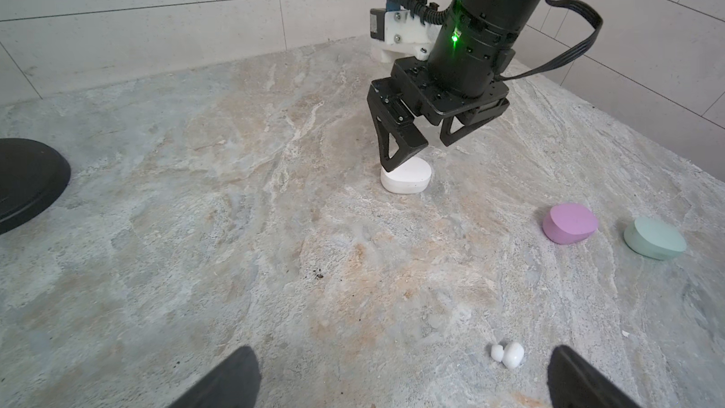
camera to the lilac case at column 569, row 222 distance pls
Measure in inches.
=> 13.4 in.
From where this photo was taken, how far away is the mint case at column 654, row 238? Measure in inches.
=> 13.7 in.
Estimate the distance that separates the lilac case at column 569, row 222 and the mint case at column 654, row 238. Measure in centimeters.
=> 10.3 cm.
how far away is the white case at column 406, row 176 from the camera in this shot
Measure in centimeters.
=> 35.0 cm.
